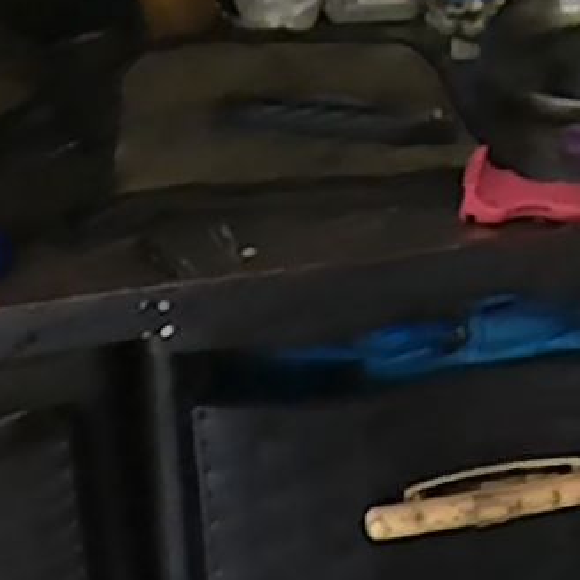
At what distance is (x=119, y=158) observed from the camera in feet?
2.010

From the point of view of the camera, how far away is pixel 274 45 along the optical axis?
2.499 ft

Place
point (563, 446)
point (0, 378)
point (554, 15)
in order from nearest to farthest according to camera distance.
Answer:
point (0, 378) < point (563, 446) < point (554, 15)

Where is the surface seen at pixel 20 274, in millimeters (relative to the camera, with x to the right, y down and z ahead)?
(-129, -8, 519)

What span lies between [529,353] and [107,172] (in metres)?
0.248

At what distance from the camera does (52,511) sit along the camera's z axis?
533mm

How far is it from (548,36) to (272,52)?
23.4 cm

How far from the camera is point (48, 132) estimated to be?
25.53 inches

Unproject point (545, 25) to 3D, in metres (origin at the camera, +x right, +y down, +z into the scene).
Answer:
(0.199, -0.206, 0.834)

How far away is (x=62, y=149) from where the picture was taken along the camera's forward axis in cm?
62.9

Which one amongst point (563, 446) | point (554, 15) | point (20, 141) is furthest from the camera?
point (554, 15)

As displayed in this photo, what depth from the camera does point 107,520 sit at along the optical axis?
57.8 cm

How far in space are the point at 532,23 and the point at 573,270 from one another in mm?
343

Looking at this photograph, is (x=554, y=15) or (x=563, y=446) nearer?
(x=563, y=446)

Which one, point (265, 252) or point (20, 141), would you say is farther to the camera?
point (20, 141)

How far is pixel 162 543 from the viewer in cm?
60.6

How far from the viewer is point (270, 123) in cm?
64.0

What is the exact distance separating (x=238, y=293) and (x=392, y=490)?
12.8 cm

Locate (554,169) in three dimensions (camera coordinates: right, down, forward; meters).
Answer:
(0.161, -0.074, 0.656)

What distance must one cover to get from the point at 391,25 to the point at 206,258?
379 mm

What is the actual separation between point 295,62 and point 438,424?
30.9cm

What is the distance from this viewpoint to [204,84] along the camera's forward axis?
70.5 cm

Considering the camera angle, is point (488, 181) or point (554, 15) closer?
point (488, 181)
